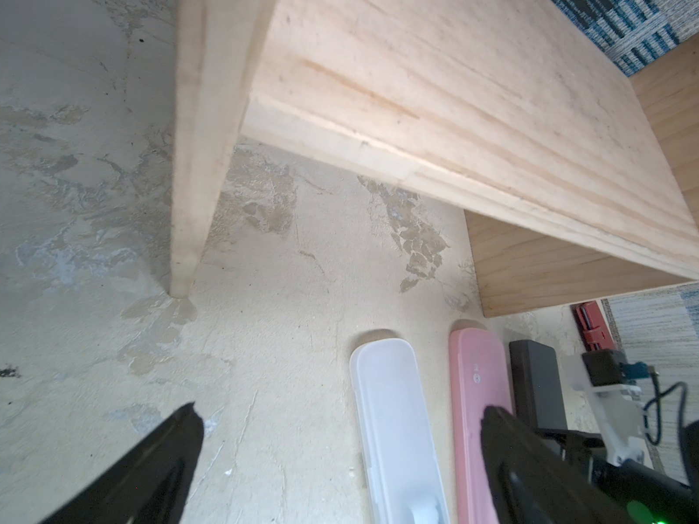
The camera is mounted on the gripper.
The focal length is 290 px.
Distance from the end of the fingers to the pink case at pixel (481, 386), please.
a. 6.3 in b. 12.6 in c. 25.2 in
b. 12.6 in
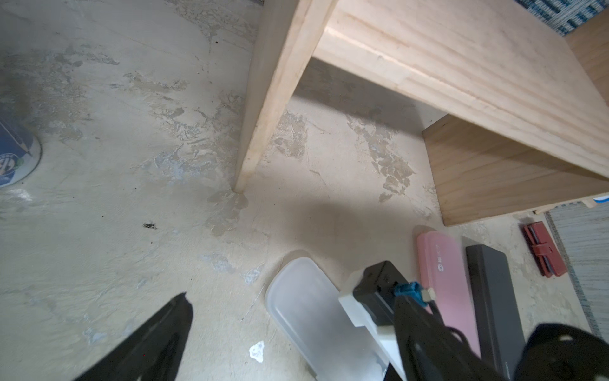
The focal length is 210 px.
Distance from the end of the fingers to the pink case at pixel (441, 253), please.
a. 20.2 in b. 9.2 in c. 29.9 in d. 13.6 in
d. 13.6 in
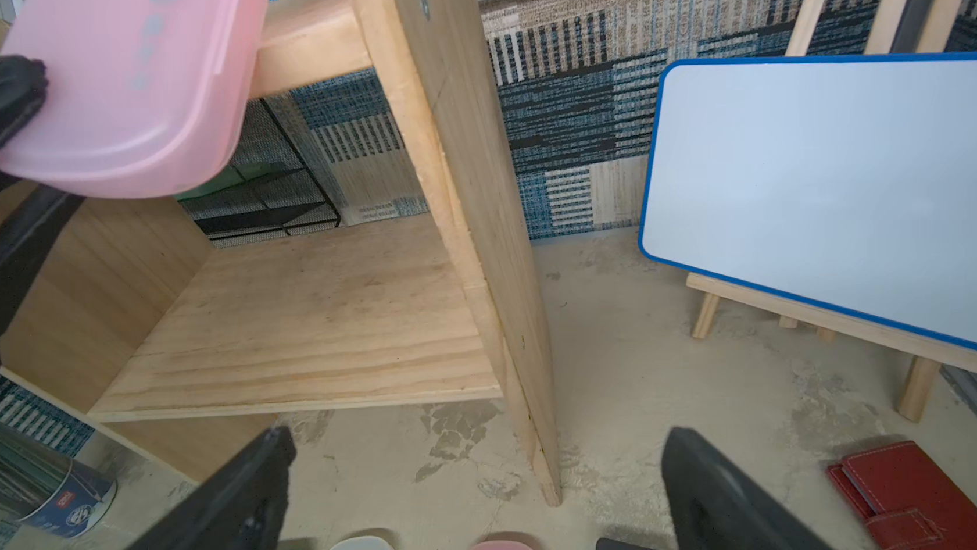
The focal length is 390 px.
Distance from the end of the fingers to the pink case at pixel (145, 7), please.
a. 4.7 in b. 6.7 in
b. 6.7 in
